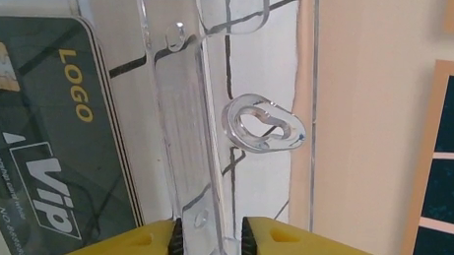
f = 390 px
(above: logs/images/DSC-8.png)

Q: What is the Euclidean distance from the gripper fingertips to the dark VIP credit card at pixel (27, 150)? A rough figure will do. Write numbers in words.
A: five centimetres
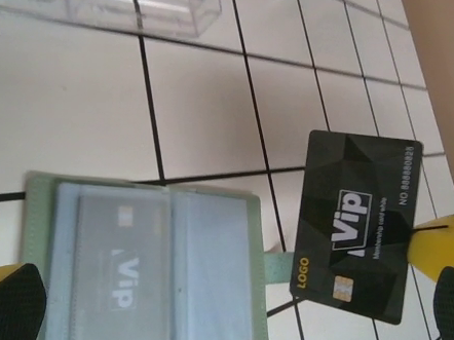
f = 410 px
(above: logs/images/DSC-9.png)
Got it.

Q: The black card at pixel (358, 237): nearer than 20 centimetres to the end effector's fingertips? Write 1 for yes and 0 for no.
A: 1
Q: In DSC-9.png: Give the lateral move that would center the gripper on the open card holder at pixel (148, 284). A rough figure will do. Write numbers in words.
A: five centimetres left
